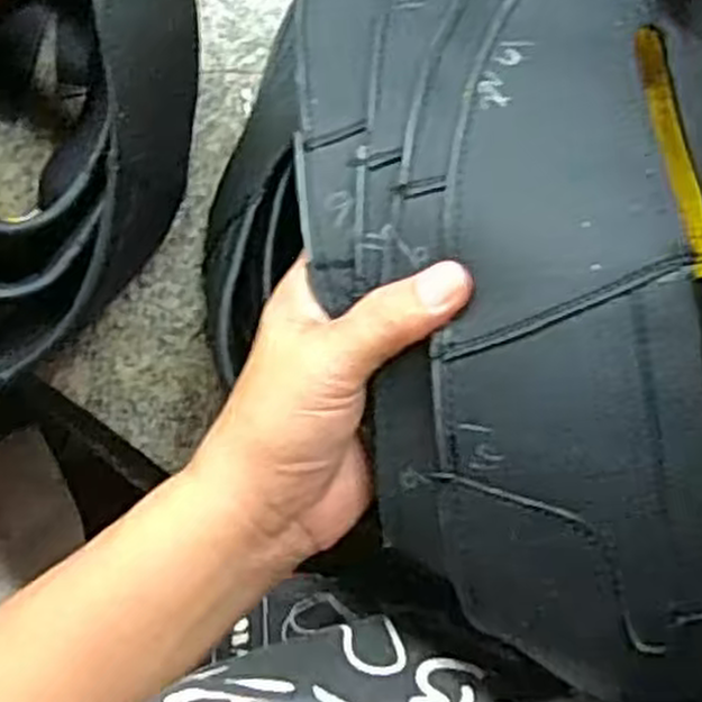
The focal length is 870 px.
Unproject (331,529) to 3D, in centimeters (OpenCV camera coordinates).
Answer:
(-0.7, 6.2, 31.5)

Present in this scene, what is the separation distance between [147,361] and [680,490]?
267 mm

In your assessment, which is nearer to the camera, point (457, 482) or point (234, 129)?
point (457, 482)

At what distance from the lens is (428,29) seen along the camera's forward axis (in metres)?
0.325

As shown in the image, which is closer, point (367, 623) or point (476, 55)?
point (476, 55)

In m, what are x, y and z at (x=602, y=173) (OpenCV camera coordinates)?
(0.080, -0.057, 0.284)

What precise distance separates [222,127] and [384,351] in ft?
0.703

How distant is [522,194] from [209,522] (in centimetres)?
15.2

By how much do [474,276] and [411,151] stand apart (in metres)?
0.050

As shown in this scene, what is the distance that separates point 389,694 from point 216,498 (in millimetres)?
100

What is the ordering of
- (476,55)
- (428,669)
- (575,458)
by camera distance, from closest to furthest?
(575,458)
(476,55)
(428,669)

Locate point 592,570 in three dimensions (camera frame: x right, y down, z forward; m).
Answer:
(0.073, 0.066, 0.285)

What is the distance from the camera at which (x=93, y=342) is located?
440 millimetres

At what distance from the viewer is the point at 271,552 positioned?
1.017ft

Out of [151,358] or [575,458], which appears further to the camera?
[151,358]

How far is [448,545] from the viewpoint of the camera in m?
0.299

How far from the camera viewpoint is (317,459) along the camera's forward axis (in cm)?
29.5

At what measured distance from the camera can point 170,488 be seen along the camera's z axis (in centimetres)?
30.9

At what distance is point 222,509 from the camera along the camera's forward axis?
11.82 inches

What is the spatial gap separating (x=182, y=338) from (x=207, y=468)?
152 mm

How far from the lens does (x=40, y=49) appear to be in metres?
0.434

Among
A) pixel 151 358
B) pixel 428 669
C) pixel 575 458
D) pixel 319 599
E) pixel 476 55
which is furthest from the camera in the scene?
pixel 151 358

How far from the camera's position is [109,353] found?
44.1 centimetres
